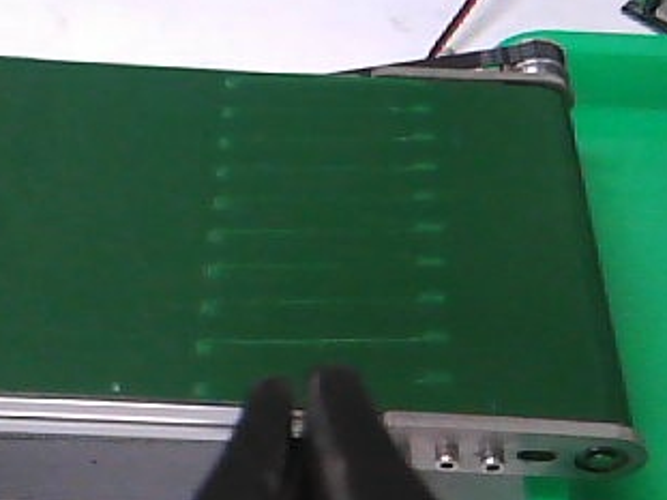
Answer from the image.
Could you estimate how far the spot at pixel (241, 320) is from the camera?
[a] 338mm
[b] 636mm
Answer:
[a] 338mm
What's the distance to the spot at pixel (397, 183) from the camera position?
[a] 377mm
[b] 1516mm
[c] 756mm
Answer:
[a] 377mm
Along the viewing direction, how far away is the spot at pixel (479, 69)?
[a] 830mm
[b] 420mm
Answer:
[b] 420mm
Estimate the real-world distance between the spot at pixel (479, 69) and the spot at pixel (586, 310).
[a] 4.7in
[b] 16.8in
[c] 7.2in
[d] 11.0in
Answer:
[a] 4.7in
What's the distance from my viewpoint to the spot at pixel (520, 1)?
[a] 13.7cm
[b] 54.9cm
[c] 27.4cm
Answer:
[b] 54.9cm
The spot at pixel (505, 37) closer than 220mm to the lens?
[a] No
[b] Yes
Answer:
[a] No
